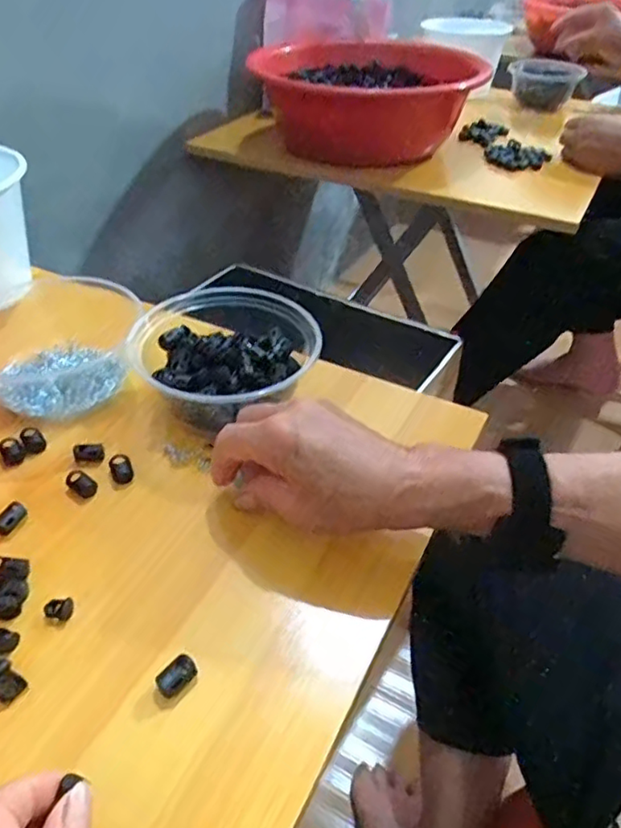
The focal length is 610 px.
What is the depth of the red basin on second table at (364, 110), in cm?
94.8
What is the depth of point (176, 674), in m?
0.304
